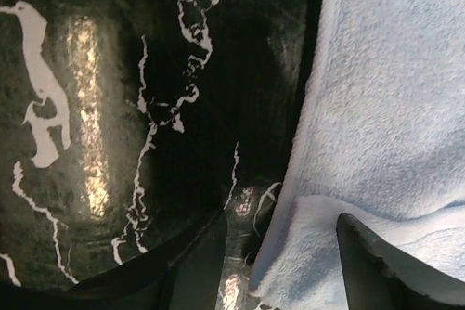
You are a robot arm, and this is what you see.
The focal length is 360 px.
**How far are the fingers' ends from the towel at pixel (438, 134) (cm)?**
~7.4 cm.

